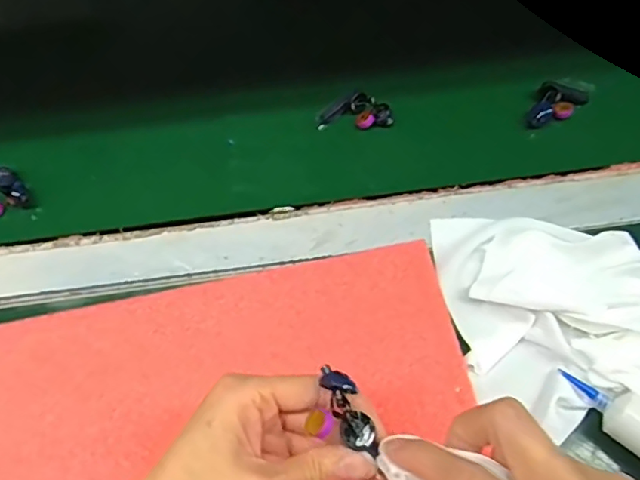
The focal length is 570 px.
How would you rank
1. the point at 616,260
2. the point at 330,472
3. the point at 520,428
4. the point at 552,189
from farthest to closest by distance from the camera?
the point at 552,189
the point at 616,260
the point at 330,472
the point at 520,428

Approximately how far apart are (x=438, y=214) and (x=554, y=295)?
86 mm

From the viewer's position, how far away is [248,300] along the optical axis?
0.329m

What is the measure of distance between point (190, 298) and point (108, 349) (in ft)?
0.173

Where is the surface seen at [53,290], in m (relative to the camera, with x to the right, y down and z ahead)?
(-0.162, 0.030, 0.344)

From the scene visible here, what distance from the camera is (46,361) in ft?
1.033

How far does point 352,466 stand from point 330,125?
0.236 m

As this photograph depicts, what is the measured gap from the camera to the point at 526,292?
1.048 ft

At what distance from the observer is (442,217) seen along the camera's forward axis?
362mm

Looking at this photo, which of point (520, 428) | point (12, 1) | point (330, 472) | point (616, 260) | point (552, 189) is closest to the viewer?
point (520, 428)

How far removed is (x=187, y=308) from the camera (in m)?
0.328

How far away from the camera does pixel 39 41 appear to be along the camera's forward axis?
1.180 metres

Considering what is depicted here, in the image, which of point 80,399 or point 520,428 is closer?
point 520,428

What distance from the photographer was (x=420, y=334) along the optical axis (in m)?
0.316

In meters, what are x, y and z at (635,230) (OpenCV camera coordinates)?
(0.197, -0.006, 0.355)

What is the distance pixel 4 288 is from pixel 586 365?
1.115 ft

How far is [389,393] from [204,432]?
0.362 ft

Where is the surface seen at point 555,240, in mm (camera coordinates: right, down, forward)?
(142, 0, 342)

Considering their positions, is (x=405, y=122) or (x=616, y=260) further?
(x=405, y=122)

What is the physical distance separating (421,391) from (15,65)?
1.217m

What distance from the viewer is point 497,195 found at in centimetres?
37.0

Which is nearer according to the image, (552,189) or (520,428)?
(520,428)

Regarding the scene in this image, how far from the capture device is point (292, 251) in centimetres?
35.3
